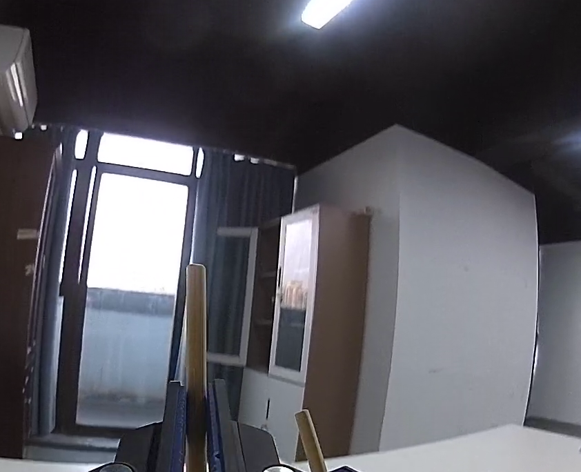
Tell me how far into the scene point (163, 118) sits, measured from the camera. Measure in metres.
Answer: roughly 2.793 metres
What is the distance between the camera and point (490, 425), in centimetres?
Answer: roughly 247.2 centimetres
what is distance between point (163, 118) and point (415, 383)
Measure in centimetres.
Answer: roughly 234.5 centimetres
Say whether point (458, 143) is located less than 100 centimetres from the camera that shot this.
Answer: no
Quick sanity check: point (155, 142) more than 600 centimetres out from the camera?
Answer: no
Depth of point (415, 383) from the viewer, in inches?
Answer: roughly 86.4 inches
